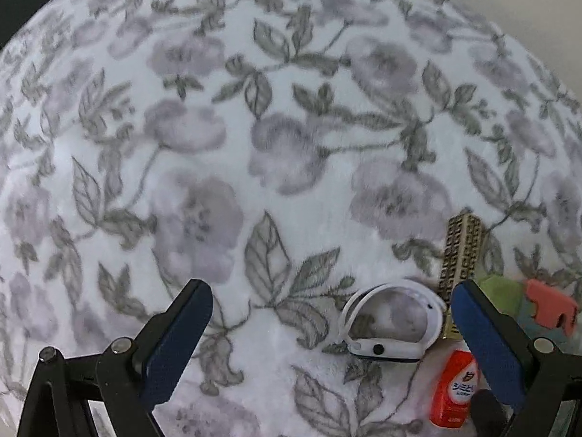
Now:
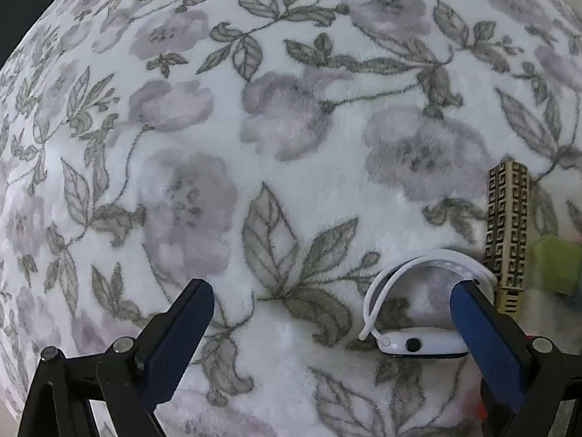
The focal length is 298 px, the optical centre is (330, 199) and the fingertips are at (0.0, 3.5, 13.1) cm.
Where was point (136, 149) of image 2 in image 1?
[153, 164]
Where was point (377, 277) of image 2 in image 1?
[353, 296]
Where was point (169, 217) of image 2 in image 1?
[179, 228]
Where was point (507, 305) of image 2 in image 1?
[453, 327]
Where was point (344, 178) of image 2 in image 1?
[332, 215]
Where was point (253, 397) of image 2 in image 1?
[242, 389]
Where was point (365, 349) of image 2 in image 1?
[338, 353]
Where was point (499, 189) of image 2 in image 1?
[456, 236]
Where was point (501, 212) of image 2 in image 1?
[455, 254]
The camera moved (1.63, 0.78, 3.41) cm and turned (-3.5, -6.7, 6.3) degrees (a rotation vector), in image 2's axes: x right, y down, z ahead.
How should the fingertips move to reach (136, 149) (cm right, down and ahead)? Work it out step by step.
Match in image 1: (153, 164)
Lens distortion: too large to triangulate
Depth by eye ~ 15.3 cm
Right of the camera ~ -11.8 cm
Down from the camera ~ -3.1 cm
Offset = (right, down, depth) - fingertips = (-11.8, -3.1, 15.3) - (0.0, 3.5, 13.1) = (-11.8, -6.6, 2.2) cm
Would closing now pinch that exact spot? no
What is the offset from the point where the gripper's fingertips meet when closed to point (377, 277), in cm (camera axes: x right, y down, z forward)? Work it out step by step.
Match in image 1: (353, 296)
Lens distortion: small
Without the rotation = (353, 296) rotated by (3.5, 6.7, -6.3) degrees = (397, 273)
Disparity in x = 397 - 377 = 20 px
Pixels from centre = 397 - 330 = 67 px
Depth = (focal length * move right - pixels from centre * move ahead) / disparity = (298 * 1.63 - 67 * 3.41) / 20 = (485.74 - 228.47) / 20 = 257.27 / 20 = 12.9 cm
Right of the camera = (x - centre x) * depth / focal length = (377 - 330) * 12.9 / 298 = 2.0 cm
Down from the camera = (y - centre y) * depth / focal length = (277 - 199) * 12.9 / 298 = 3.4 cm
Offset = (right, down, depth) - fingertips = (2.0, 3.4, 12.9) - (0.0, 3.5, 13.1) = (2.0, -0.1, -0.2) cm
Would closing now pinch that exact spot? maybe
